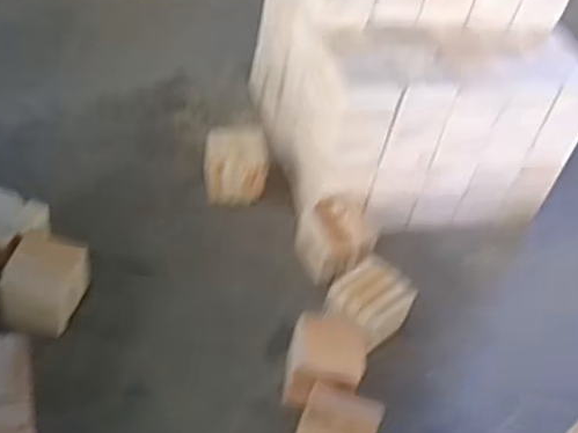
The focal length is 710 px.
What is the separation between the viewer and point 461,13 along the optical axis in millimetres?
1241

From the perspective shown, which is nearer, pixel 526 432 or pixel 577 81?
pixel 526 432

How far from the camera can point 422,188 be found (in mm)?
1245

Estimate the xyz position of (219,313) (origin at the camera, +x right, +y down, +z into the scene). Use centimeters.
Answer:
(-11.7, 16.1, 118.0)

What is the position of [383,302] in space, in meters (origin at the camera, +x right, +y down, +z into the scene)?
(0.141, 0.129, 1.065)

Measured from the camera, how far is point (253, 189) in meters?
1.283

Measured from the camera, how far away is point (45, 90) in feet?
4.596

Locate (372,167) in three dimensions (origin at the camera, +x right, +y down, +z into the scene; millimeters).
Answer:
(138, -82, 1188)

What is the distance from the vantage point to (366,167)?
1.187m

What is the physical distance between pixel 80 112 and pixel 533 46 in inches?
33.39

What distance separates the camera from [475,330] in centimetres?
112.8

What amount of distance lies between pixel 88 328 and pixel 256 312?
28.0 centimetres

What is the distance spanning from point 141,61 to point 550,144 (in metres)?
0.831

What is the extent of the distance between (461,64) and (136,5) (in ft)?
2.471

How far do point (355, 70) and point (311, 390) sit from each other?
485 millimetres

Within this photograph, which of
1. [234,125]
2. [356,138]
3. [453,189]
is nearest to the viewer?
[356,138]

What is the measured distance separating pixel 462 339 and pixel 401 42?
0.503 metres

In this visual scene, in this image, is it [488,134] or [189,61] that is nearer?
[488,134]

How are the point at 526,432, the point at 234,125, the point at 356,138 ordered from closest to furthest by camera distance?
the point at 526,432, the point at 356,138, the point at 234,125

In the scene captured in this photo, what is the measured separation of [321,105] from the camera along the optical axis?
3.930ft

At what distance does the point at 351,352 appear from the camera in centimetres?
97.5

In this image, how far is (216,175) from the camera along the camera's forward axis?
1285 mm
